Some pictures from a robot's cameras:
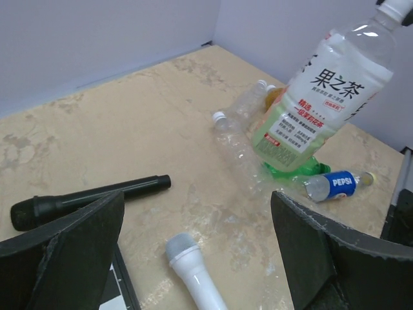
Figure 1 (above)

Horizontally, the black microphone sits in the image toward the left.
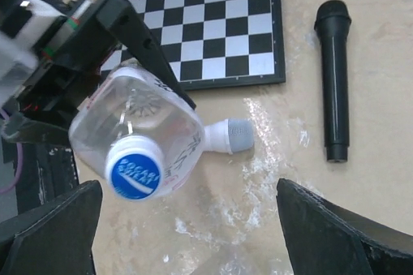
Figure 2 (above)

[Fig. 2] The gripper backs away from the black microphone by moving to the left.
